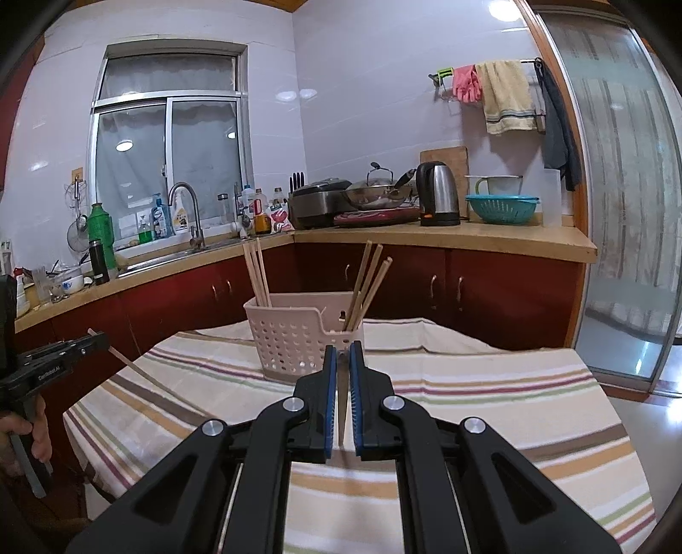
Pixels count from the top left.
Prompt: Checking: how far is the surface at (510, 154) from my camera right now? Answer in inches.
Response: approximately 34.0 in

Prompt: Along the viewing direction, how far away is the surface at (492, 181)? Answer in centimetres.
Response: approximately 82.5 cm

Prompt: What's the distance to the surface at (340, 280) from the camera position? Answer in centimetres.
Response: approximately 103.0 cm

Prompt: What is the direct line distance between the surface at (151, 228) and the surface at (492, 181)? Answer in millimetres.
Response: approximately 1682 mm

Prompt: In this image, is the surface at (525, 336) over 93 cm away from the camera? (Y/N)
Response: N

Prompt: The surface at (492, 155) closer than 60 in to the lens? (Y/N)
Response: Y

